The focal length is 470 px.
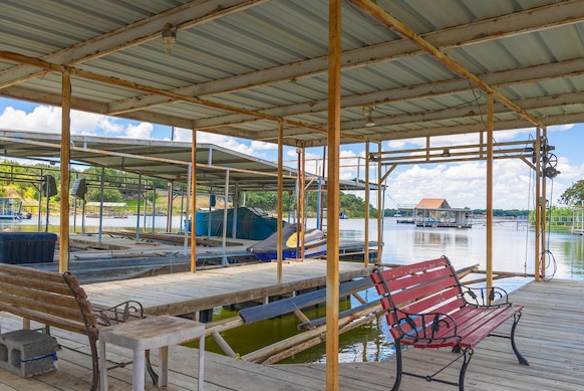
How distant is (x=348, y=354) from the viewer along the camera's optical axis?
8.04m

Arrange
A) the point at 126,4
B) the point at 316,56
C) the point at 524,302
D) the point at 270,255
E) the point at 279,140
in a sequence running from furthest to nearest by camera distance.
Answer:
the point at 270,255
the point at 279,140
the point at 524,302
the point at 316,56
the point at 126,4

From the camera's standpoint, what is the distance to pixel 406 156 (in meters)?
10.2

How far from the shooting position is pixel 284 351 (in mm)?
6078

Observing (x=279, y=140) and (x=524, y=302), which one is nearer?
(x=524, y=302)

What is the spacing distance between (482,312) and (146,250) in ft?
31.2

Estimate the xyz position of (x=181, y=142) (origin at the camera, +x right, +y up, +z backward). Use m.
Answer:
(-2.79, 1.34, -11.91)

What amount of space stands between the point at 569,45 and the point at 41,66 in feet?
18.7

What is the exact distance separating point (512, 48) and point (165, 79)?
172 inches

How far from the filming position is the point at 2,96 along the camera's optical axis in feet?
21.1

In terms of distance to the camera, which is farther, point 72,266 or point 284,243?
point 284,243

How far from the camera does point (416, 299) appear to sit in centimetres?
385

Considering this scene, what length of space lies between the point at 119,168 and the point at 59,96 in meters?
7.78

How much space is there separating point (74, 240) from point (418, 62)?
12.0 m

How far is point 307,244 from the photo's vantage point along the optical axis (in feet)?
43.7

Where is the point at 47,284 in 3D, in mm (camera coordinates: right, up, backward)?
(-1562, -571, -3039)

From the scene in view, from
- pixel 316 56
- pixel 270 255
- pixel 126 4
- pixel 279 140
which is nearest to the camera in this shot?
pixel 126 4

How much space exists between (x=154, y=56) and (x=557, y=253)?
26.0 metres

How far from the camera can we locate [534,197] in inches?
362

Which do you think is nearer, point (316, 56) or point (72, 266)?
point (316, 56)

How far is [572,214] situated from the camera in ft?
182

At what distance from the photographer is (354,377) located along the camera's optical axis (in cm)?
366

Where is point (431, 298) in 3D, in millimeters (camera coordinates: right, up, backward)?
(1153, -842, -3895)
